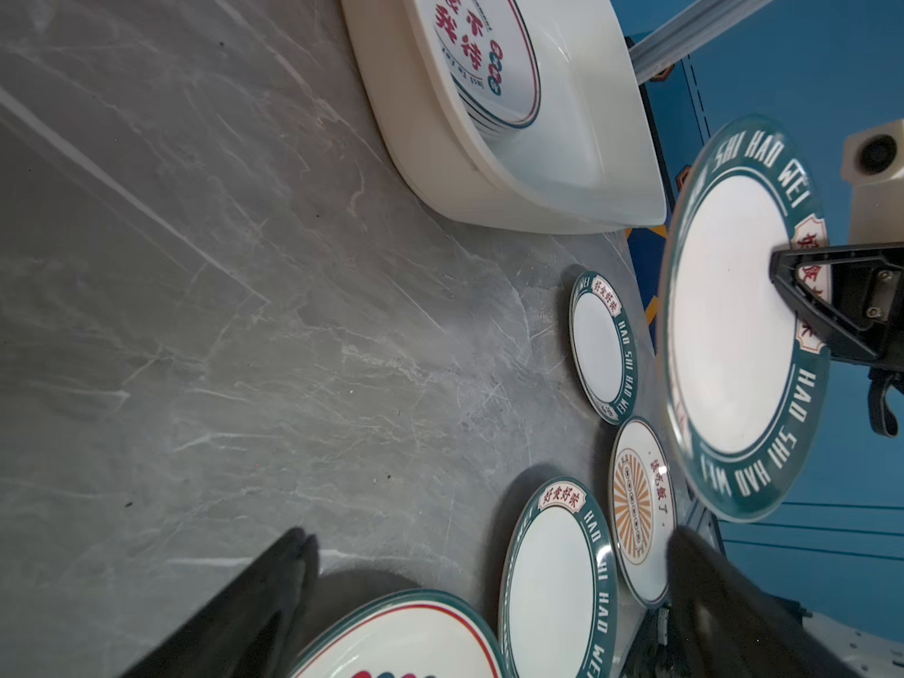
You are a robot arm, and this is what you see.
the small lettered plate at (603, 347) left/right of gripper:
right
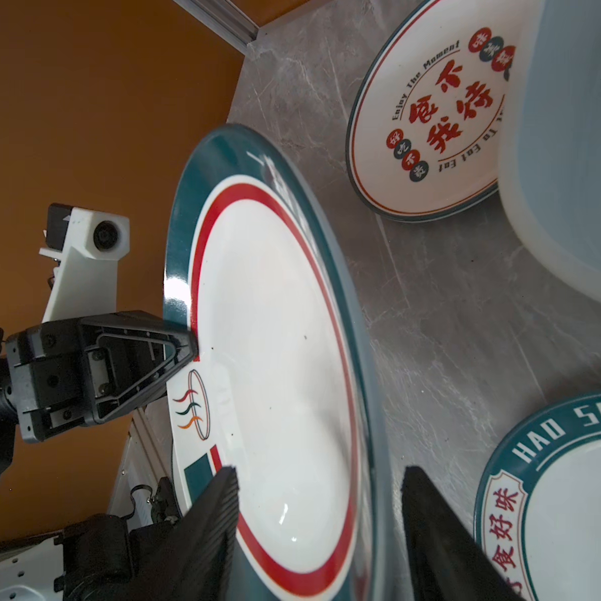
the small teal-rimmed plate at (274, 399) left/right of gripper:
left
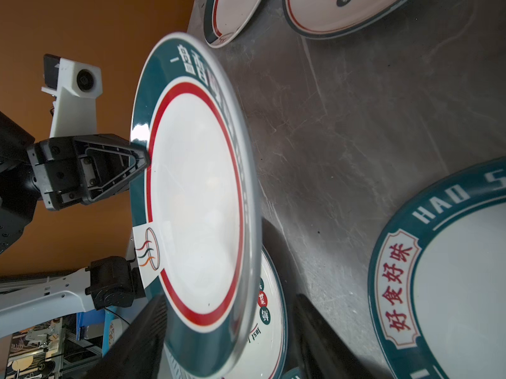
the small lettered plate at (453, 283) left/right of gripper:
right
